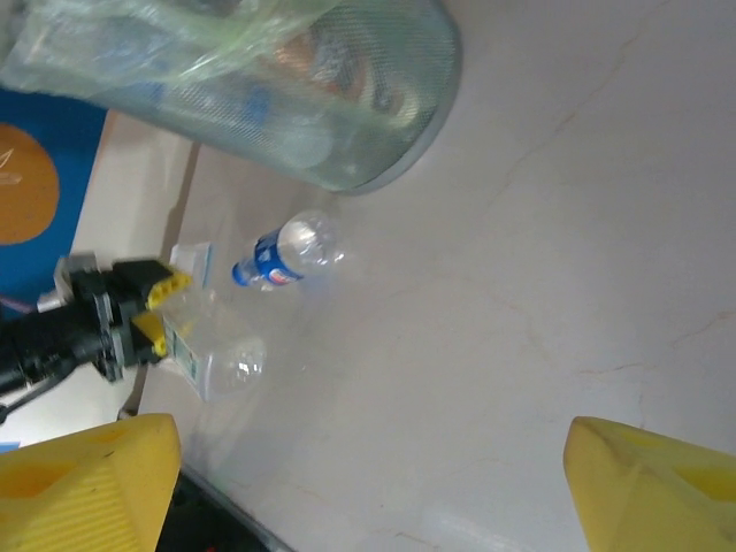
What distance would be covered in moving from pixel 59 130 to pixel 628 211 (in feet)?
2.36

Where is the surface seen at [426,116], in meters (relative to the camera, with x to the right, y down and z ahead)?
(0.051, -0.135, 0.382)

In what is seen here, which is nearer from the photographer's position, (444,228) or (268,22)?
(268,22)

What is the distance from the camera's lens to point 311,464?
1.400 ft

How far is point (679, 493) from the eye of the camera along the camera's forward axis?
62 mm

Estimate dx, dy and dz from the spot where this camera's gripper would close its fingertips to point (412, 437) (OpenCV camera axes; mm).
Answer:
(36, 95, 265)

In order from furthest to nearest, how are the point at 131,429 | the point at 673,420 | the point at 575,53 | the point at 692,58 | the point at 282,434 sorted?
the point at 282,434, the point at 575,53, the point at 692,58, the point at 673,420, the point at 131,429

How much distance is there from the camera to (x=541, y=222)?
0.32 m

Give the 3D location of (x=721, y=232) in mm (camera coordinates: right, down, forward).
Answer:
(200, -24, 252)

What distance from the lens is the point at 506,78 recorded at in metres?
0.37

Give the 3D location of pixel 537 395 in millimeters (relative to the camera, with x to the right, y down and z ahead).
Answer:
(115, 80, 301)

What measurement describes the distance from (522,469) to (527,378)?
5.9 centimetres

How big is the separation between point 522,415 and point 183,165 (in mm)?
695

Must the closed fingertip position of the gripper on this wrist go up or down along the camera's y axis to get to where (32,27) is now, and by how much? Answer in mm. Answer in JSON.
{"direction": "up", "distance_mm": 155}

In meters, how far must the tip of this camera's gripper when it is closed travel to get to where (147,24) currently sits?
0.24

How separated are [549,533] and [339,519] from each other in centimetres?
18.3

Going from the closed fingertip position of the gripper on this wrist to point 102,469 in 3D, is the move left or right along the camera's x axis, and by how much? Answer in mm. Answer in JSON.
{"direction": "left", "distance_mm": 42}

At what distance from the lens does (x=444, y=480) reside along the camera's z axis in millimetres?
333

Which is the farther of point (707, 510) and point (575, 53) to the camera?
point (575, 53)

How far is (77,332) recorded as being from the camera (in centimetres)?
36.3

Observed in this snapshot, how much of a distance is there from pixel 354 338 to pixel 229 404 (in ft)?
0.69

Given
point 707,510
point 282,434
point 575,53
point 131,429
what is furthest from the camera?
point 282,434

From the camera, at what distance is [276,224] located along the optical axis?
0.54 m

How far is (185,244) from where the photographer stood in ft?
2.24

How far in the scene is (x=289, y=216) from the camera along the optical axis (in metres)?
0.53

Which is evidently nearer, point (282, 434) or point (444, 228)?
point (444, 228)

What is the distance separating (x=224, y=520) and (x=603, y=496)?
501mm
